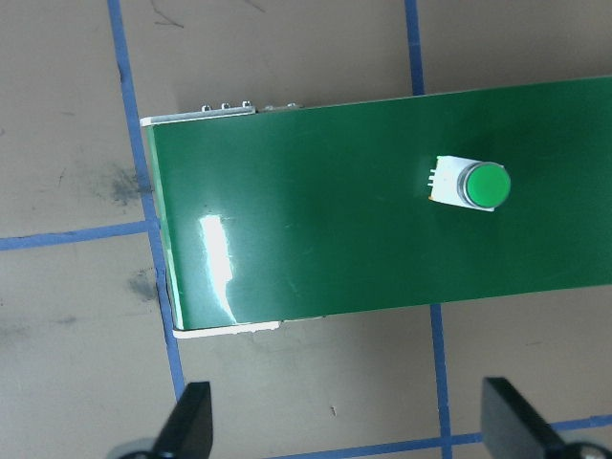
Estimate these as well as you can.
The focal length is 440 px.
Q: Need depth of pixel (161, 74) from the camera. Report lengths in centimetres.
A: about 37.0 centimetres
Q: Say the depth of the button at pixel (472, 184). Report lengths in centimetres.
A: about 26.8 centimetres
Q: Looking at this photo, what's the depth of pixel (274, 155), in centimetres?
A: about 31.3 centimetres
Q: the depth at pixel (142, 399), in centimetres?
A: about 40.9 centimetres
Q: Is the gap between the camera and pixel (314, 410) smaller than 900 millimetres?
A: yes
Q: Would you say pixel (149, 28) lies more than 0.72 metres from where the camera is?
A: no
